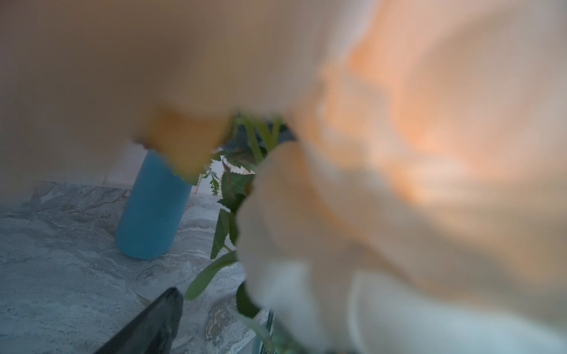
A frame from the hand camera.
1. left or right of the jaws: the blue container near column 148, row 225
left
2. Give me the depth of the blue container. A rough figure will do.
34 centimeters
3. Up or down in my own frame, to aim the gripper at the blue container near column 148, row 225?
down
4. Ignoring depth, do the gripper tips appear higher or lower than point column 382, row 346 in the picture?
higher
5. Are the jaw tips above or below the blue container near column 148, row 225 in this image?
below
